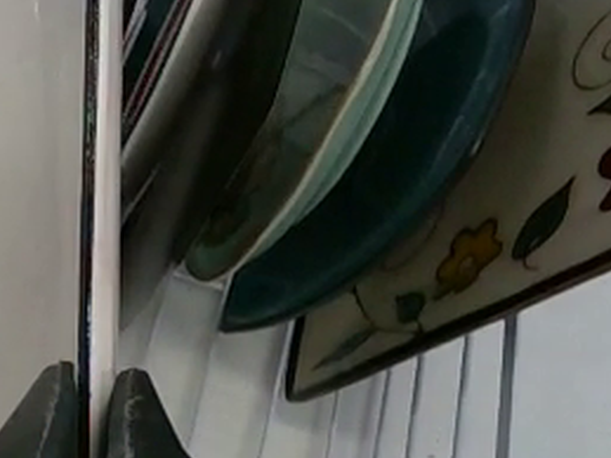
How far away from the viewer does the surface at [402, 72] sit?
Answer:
Around 37.8 centimeters.
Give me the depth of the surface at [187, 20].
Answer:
I'd estimate 29.6 centimeters.
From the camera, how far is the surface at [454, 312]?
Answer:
Around 34.3 centimeters.
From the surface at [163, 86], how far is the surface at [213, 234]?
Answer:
Best guess: 8.3 centimeters.
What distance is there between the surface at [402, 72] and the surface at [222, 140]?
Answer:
About 10.5 centimeters.
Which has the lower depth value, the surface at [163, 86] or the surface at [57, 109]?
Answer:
The surface at [57, 109] is closer to the camera.
